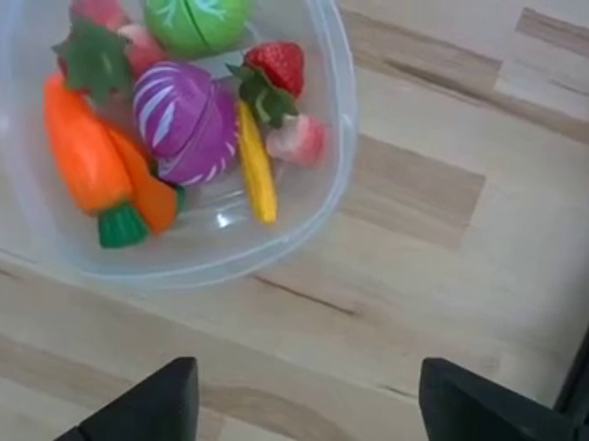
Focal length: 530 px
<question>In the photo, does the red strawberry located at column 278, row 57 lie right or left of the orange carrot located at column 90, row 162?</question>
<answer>Right.</answer>
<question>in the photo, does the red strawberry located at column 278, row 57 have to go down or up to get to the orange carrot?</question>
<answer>Down.</answer>
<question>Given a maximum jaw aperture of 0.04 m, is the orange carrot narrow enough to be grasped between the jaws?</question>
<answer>Yes.</answer>
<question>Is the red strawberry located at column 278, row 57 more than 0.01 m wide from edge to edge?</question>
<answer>Yes.</answer>
